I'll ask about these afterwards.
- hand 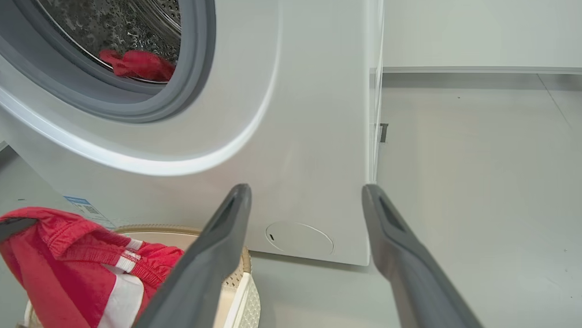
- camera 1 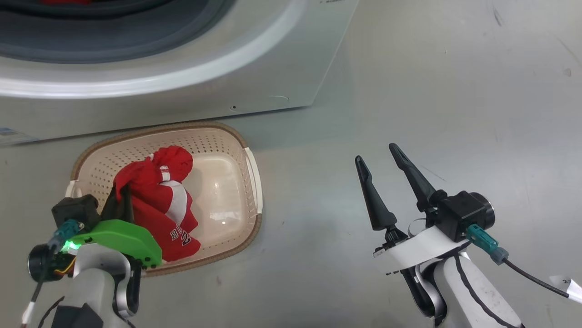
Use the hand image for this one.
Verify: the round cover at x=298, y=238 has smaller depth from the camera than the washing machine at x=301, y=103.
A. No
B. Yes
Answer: A
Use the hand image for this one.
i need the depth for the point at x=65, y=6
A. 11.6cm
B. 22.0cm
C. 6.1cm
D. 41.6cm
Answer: D
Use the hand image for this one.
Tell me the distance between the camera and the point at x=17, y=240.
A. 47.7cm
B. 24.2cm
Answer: B
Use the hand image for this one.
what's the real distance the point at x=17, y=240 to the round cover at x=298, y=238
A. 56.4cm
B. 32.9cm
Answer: B
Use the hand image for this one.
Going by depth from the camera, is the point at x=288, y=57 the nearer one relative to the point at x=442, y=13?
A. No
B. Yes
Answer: B
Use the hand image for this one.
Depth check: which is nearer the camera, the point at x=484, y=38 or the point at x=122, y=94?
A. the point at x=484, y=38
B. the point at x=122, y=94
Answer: B
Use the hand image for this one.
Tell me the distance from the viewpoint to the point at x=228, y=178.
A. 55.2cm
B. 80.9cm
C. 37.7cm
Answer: C
